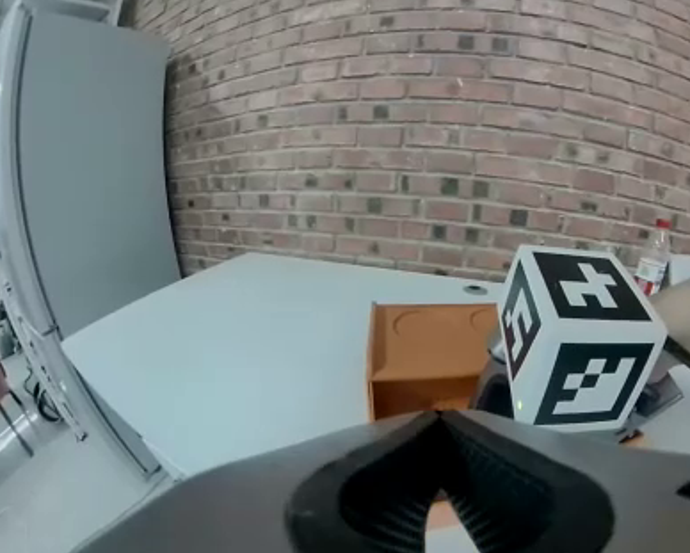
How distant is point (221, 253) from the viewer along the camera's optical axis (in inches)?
41.14

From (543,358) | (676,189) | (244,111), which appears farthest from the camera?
(244,111)

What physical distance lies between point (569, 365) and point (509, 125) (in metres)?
0.633

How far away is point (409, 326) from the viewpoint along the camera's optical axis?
331 mm

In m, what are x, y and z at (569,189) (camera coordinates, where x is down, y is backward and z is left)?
(-0.221, -0.473, -0.520)

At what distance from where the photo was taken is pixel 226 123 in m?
0.839

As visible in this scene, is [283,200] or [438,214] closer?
[438,214]

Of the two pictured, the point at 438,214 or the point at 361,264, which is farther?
the point at 361,264

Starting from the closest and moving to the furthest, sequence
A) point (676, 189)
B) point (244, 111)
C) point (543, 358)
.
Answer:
1. point (543, 358)
2. point (676, 189)
3. point (244, 111)

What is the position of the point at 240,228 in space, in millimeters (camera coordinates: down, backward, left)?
(-164, -956, 364)

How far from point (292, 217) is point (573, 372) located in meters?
0.834

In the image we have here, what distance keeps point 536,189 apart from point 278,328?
64.4cm

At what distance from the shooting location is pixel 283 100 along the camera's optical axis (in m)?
0.727

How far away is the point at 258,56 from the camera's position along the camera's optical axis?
712 millimetres

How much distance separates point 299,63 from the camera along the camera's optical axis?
0.668 m

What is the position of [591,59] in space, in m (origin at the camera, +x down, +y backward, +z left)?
(-0.528, -0.343, -0.516)

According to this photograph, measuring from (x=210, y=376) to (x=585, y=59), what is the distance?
968mm

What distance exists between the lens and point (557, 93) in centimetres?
41.4

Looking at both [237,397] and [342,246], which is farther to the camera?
[342,246]

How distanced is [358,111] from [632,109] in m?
0.693

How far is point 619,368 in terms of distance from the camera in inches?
2.96

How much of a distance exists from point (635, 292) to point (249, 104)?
990 millimetres

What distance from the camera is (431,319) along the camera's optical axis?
0.341 meters
